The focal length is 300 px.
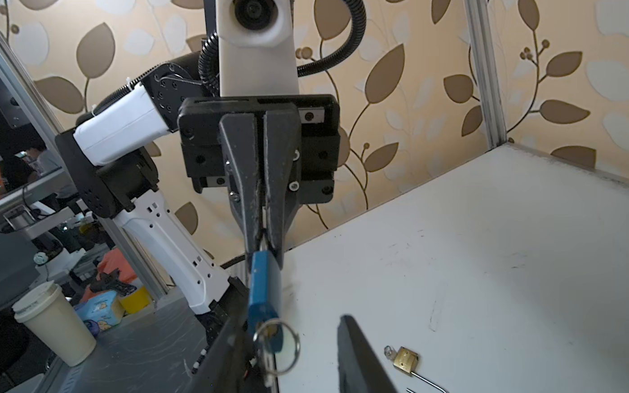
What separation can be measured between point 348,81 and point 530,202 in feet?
1.495

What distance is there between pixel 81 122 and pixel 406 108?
721 millimetres

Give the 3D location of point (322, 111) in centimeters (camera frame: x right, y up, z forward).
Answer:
(0.5, 5.3, 19.3)

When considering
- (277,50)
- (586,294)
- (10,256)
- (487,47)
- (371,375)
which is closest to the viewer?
(371,375)

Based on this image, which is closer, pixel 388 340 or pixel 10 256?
pixel 388 340

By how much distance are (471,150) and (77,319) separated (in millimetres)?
1125

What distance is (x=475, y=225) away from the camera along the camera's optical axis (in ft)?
2.125

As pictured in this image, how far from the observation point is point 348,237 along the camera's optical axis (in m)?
0.759

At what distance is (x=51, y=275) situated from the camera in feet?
3.735

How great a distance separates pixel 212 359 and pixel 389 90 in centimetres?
79.6

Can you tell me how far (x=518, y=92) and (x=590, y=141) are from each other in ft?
0.606

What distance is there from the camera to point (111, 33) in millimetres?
589

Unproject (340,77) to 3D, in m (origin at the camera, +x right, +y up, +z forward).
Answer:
(0.065, 0.281, 0.739)

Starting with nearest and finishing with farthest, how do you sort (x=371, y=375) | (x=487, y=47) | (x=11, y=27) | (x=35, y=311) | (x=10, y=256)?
1. (x=371, y=375)
2. (x=11, y=27)
3. (x=35, y=311)
4. (x=487, y=47)
5. (x=10, y=256)

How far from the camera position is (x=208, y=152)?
7.27 inches

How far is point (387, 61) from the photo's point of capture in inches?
29.57

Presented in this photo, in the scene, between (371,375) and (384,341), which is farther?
(384,341)

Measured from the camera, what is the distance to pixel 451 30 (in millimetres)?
761

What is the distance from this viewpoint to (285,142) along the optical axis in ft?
0.525

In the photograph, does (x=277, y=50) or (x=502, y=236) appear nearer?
(x=277, y=50)

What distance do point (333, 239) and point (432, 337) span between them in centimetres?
32.5

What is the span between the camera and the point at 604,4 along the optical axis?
0.514 m

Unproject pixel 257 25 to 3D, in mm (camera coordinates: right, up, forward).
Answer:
(-27, 75, 133)
